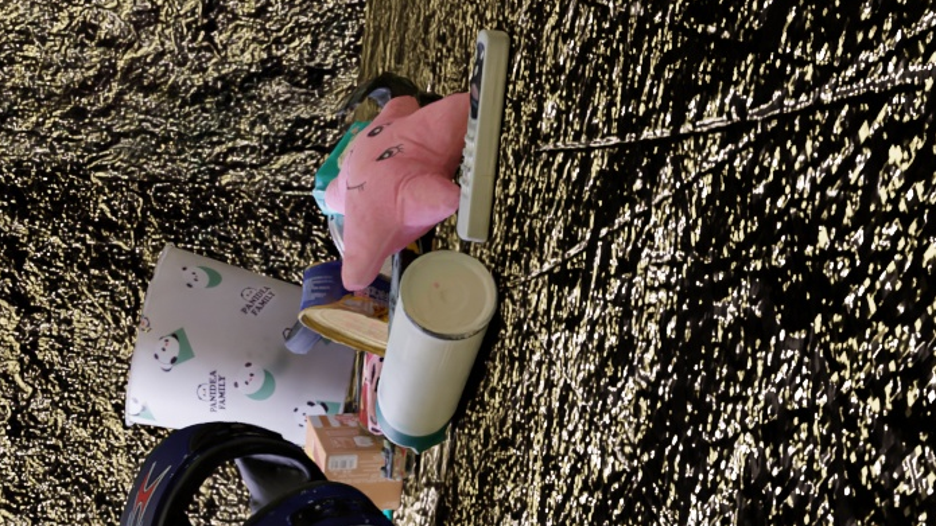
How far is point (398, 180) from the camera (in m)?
0.982
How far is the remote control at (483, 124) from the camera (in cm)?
89.4
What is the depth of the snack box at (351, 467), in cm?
137.8
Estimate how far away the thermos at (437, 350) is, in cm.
92.1
